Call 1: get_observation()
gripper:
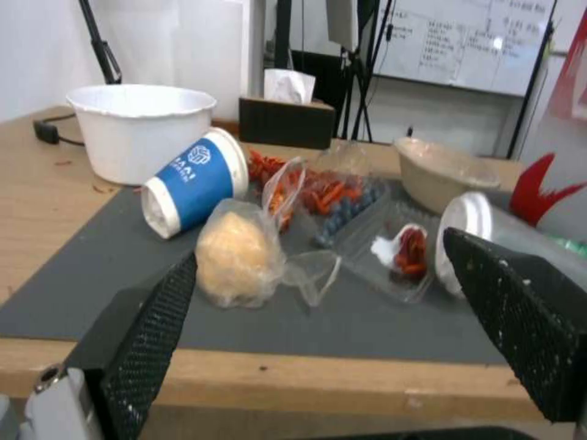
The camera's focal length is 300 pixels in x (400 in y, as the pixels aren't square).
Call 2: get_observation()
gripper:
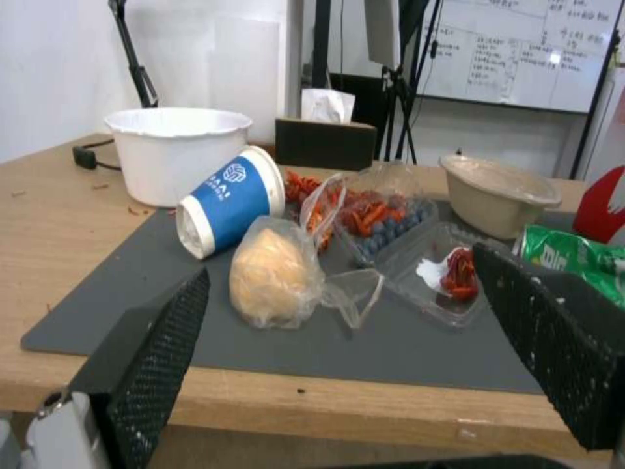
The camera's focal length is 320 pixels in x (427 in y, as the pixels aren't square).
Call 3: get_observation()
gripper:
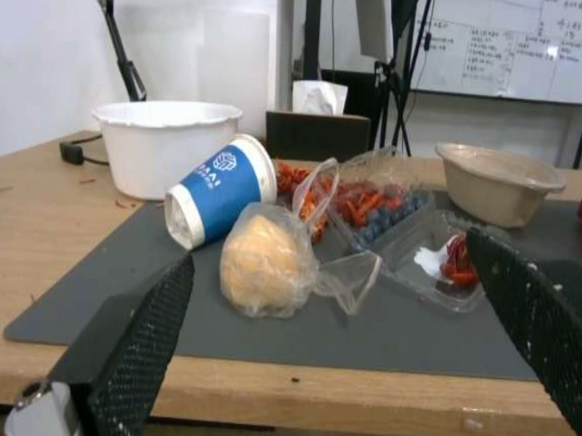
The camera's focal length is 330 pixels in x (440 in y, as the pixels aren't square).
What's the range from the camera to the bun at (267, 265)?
285 millimetres
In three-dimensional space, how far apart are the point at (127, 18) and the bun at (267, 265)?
718 millimetres
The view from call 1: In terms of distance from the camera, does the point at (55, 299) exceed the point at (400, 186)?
no
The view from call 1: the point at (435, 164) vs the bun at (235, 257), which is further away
the point at (435, 164)
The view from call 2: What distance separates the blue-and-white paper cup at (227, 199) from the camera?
378 millimetres
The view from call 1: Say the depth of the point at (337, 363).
255 millimetres
